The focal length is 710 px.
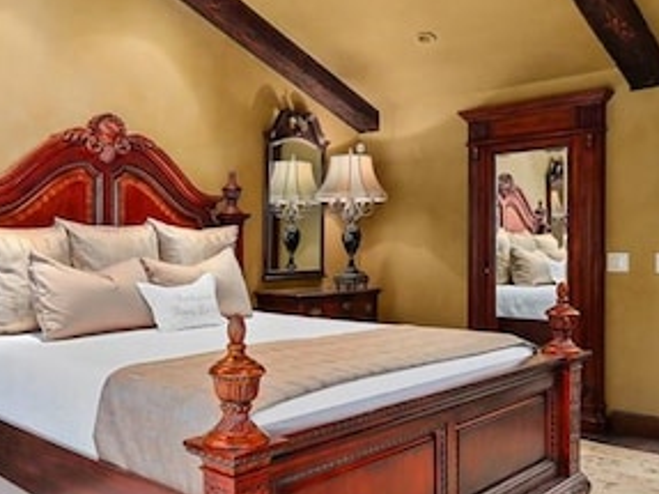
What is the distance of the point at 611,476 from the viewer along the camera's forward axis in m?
3.99

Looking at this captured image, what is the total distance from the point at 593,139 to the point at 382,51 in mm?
1623

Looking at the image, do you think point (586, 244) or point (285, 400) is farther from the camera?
point (586, 244)

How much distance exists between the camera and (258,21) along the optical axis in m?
5.28

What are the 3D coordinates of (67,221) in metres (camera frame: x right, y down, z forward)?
(-1.54, -0.15, 4.00)

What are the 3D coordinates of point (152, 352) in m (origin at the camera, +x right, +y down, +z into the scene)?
(-0.72, 0.43, 2.77)

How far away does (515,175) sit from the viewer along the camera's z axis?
546 centimetres

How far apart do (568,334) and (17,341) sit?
2608 mm

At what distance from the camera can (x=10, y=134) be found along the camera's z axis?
12.9 feet

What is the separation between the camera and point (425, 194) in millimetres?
5977

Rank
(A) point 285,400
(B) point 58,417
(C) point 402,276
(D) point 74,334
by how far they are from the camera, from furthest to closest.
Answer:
(C) point 402,276, (D) point 74,334, (B) point 58,417, (A) point 285,400

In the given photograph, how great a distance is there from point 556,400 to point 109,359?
80.0 inches

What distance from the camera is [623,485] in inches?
151

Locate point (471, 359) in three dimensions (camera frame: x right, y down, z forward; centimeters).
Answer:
(58, 47, 297)

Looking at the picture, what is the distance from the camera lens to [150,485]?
208cm

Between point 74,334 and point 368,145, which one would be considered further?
point 368,145

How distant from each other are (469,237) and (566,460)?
2.56 metres

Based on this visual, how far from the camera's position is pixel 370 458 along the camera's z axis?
221 centimetres

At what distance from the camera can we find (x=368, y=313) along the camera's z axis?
570cm

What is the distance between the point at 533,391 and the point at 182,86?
10.4 ft

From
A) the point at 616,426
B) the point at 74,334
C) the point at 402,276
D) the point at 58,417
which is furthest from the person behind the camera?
the point at 402,276

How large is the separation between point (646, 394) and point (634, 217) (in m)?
1.18
